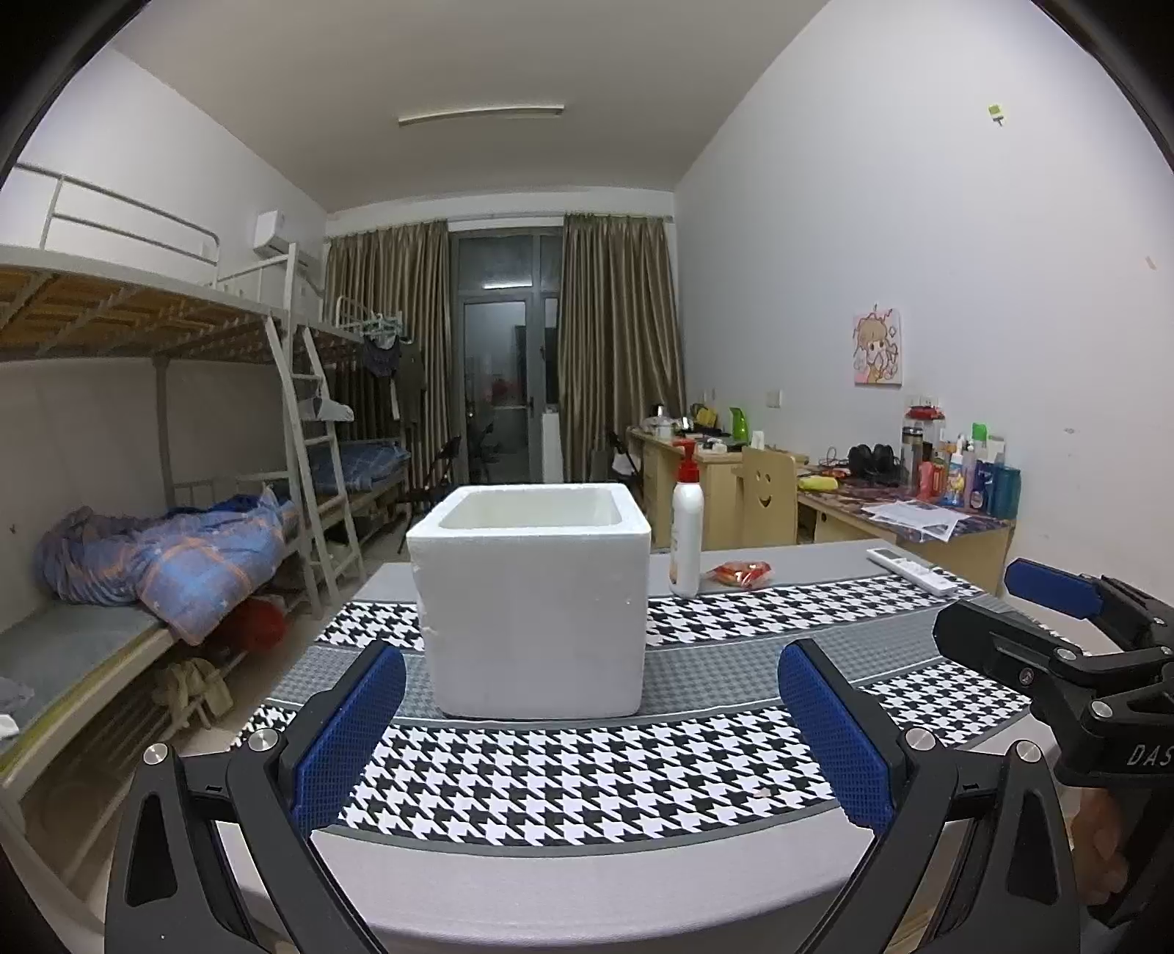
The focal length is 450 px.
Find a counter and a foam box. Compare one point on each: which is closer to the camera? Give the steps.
Counter: pixel (587, 865), depth ≈ 20.4 cm
Foam box: pixel (531, 599), depth ≈ 31.2 cm
Depths: 20.4 < 31.2
Closer to the camera: counter
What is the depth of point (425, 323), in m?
3.598
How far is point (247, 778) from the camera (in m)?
0.051
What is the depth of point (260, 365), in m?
2.597
